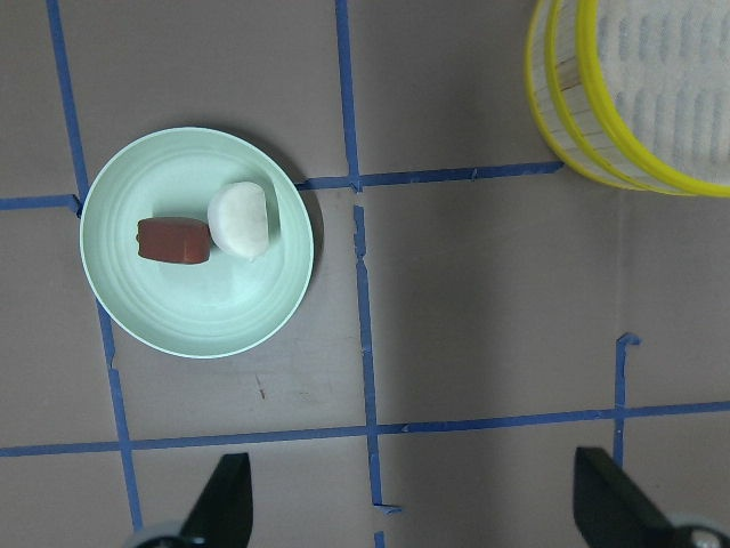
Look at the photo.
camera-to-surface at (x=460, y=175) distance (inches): 18.7
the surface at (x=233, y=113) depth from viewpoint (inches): 18.2
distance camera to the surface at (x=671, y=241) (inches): 19.1
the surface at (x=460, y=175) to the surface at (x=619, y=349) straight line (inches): 9.0
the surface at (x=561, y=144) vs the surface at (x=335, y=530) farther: surface at (x=335, y=530)
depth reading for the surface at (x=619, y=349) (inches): 19.9
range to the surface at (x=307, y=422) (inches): 20.4
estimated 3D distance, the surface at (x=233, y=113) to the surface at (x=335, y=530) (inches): 16.4
